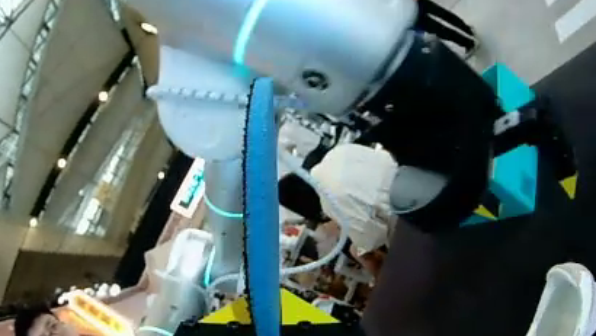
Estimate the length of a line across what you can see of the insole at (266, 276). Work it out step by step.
Real size ≈ 1.0 cm
Edges: (246, 277), (281, 276)
Apparent size = √((281 - 246)² + (277 - 276)²) = 35 px
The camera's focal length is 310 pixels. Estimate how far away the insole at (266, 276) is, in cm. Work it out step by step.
Distance = focal length × real size / apparent size = 310 × 1.0 / 35 = 8.9 cm
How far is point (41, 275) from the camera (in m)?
4.671
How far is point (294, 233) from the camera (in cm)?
279.9
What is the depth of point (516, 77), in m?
0.494
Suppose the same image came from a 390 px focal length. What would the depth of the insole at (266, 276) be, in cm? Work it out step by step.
Distance = focal length × real size / apparent size = 390 × 1.0 / 35 = 11.1 cm
